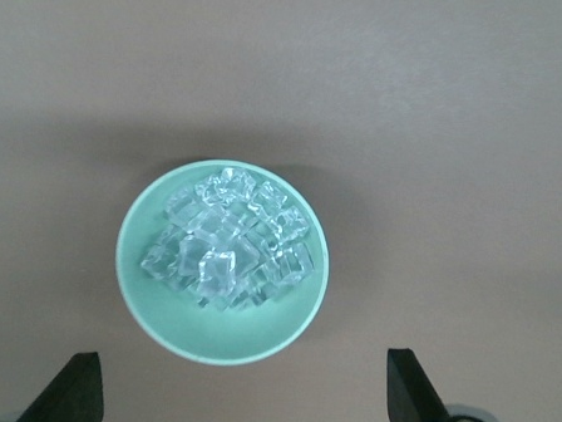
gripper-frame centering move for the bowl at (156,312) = 3 in left / 2 in down
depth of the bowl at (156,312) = 13 in
